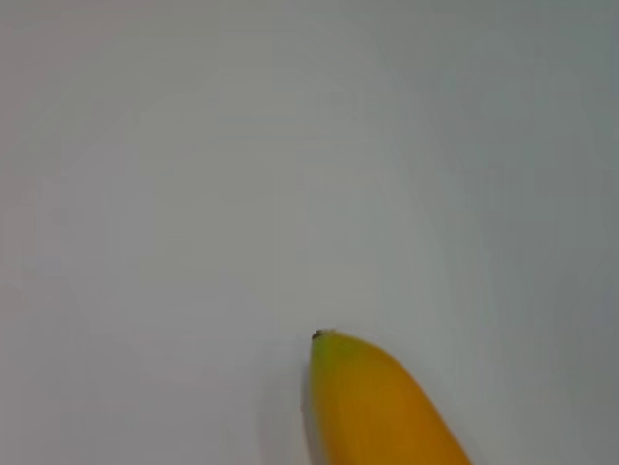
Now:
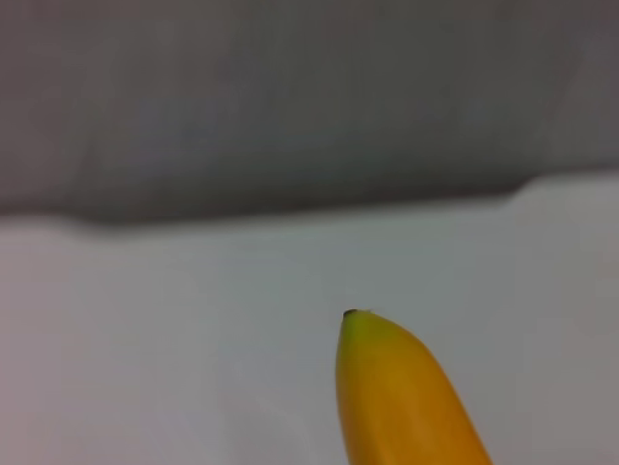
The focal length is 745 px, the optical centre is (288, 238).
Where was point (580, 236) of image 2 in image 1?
out of view
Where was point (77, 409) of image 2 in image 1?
[231, 80]
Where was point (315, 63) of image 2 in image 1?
out of view
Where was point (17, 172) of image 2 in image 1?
out of view
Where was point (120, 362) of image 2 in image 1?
[275, 42]
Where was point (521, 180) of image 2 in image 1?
out of view
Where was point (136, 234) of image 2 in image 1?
out of view
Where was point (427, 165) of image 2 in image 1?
out of view
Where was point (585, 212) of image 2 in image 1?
out of view
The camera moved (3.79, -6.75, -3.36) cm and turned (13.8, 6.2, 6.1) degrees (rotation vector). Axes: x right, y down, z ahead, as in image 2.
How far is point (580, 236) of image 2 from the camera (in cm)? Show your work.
Match in image 1: out of view, so can't triangulate
Depth by eye: about 55.0 cm
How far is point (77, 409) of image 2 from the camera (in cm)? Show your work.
Match in image 1: (231, 80)
Lens distortion: small
Corrected for the turn = (231, 80) rotated by (-13.8, -6.2, -6.1) degrees = (144, 272)
Shift in y = 272 - 409 = -137 px
Pixels from centre = 272 - 238 = 34 px
Depth = (focal length * move down - pixels from centre * move ahead) / shift = (745 * (-6.75) - 34 * (-3.36)) / (-137) = (-5028.75 - (-114.24)) / (-137) = -4914.51 / (-137) = 35.9 cm
